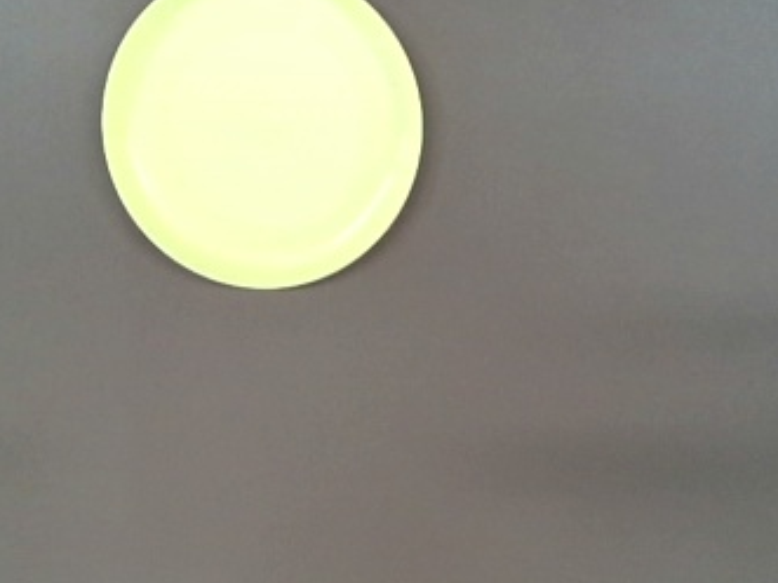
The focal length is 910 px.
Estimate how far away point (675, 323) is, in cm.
57.8
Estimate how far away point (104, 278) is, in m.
0.570
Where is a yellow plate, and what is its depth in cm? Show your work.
Position in the image: (264, 109)
Endpoints: (102, 124), (421, 124)
Size in pixels = 421 - 102 = 319 px
True size ~ 18.8 cm
Distance from the camera = focal length * true size / size in pixels = 910 * 18.8 / 319 = 53.6 cm
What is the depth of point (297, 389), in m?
0.589
